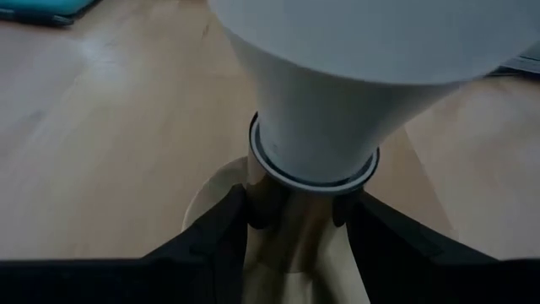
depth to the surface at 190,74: 21.3 centimetres
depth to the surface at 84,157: 15.2 centimetres
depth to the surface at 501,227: 15.2 centimetres
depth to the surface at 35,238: 12.3 centimetres
